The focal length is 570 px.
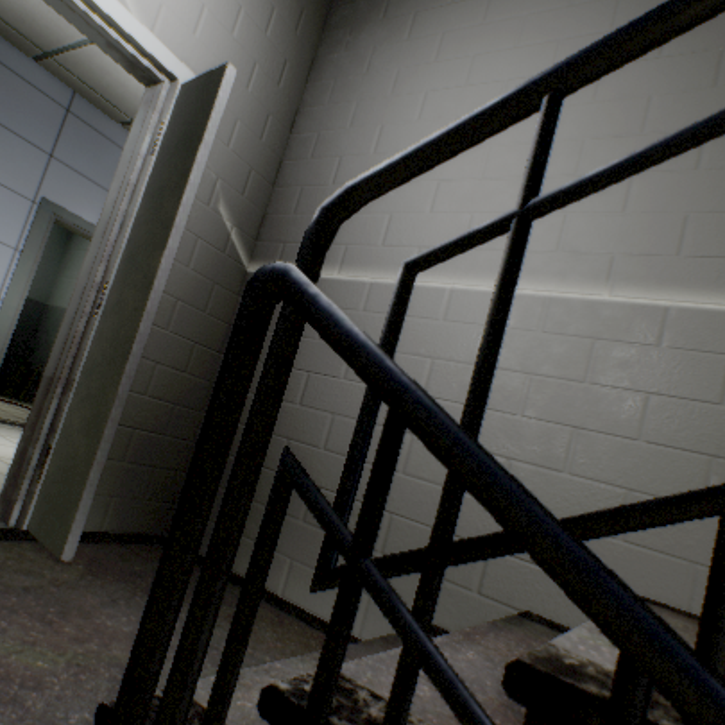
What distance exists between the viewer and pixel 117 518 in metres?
2.64

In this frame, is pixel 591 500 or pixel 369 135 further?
pixel 369 135

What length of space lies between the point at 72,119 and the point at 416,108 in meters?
4.09

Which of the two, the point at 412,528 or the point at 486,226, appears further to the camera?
the point at 412,528

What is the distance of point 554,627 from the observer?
6.28ft

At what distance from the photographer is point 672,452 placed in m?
2.01

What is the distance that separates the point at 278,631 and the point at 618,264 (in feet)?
6.02

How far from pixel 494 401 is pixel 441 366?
271mm

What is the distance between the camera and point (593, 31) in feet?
8.41

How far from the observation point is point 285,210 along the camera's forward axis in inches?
123

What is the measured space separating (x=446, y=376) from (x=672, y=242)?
92cm

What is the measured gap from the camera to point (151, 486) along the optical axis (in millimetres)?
2788

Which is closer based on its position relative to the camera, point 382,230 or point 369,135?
point 382,230

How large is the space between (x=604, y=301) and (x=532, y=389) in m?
0.41

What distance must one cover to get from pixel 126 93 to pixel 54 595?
4.87m

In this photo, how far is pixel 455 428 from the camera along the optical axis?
698mm

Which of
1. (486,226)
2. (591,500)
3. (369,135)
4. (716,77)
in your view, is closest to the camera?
(486,226)

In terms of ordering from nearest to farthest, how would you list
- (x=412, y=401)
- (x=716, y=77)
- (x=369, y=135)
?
(x=412, y=401) < (x=716, y=77) < (x=369, y=135)

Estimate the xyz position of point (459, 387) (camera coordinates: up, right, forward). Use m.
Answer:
(-0.10, 0.38, 2.40)

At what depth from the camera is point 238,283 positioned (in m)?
3.10

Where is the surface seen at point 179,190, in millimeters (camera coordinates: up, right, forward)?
(698, -749, 2244)

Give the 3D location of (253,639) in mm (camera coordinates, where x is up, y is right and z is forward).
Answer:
(-934, -376, 1902)

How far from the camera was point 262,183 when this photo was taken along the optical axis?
314 cm
